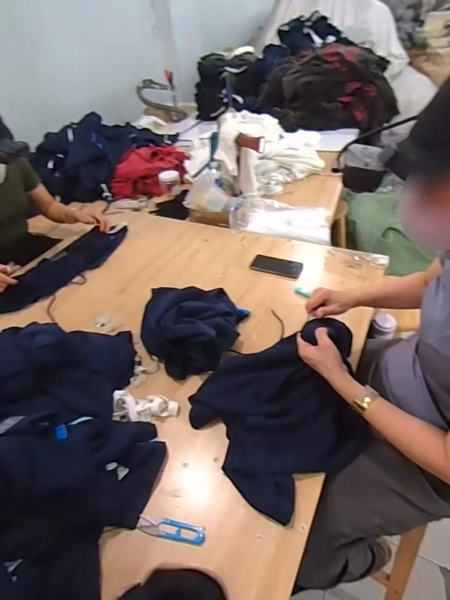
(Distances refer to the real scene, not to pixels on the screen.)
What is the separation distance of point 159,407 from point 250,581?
0.352 meters

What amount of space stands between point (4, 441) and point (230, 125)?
4.425 feet

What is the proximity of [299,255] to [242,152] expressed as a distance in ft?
1.844

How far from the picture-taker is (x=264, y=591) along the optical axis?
523mm

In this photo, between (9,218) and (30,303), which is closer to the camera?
(30,303)

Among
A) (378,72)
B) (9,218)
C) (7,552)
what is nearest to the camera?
(7,552)

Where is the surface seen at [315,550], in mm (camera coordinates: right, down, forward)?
(164, 453, 622)

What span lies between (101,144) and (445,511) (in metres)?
1.917

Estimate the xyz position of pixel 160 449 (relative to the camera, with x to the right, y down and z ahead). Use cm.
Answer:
(-12.7, 29.6, 68.0)

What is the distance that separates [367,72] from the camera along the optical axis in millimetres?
2080

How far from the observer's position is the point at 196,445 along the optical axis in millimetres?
705

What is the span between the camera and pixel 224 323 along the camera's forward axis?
889 millimetres

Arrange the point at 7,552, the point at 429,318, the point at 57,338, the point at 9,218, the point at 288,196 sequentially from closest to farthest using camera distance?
the point at 7,552, the point at 429,318, the point at 57,338, the point at 9,218, the point at 288,196

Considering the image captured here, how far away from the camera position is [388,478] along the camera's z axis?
602 mm

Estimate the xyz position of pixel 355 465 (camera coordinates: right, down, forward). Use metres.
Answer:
(0.244, 0.309, 0.641)

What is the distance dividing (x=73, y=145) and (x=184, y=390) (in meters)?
1.477

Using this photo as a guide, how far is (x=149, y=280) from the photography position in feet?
3.544

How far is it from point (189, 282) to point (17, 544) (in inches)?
29.46

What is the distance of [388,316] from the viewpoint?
103.8cm

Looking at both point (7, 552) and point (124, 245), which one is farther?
point (124, 245)

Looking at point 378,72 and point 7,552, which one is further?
point 378,72

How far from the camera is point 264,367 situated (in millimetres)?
736

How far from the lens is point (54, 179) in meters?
1.681
